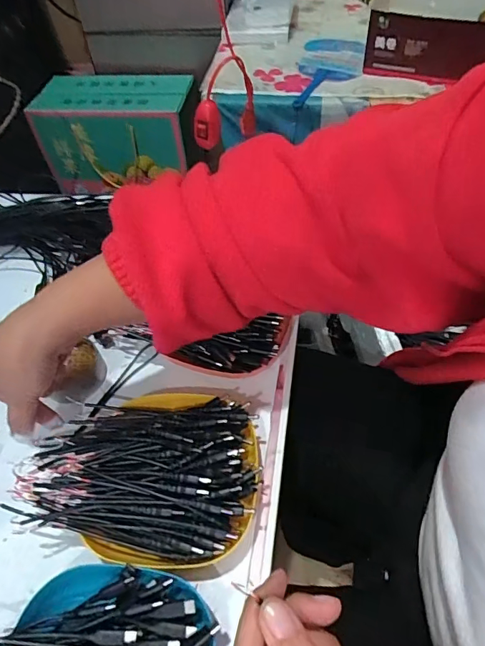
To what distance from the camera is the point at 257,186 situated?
0.956 ft

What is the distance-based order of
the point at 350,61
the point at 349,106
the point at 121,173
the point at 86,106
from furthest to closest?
the point at 121,173
the point at 86,106
the point at 350,61
the point at 349,106

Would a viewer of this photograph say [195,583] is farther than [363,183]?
Yes

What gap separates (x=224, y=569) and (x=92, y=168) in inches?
34.85

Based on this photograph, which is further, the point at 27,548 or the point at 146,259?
the point at 27,548

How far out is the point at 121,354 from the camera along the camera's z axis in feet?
1.540

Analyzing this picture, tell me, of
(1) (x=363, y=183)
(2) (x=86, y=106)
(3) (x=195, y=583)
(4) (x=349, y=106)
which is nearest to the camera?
(1) (x=363, y=183)

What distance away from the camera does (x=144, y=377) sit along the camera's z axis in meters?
0.453

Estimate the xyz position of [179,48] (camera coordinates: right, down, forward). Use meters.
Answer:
(-0.126, -0.547, 0.896)

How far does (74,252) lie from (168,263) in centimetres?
29.5

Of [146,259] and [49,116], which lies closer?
[146,259]

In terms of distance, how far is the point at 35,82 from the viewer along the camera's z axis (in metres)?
0.954

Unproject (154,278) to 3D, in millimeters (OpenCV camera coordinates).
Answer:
(-55, -28, 280)

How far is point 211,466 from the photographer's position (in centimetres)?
34.0

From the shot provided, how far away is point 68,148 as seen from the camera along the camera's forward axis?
942 millimetres

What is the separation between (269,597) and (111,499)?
15.9cm

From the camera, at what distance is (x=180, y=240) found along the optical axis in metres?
0.280

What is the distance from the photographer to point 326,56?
790mm

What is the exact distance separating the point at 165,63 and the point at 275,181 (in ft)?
2.614

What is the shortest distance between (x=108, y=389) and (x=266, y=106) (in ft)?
1.734

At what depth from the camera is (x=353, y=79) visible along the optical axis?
75.2cm

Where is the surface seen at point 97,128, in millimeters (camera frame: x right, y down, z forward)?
(-287, -384, 888)

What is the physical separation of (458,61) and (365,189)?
616 millimetres
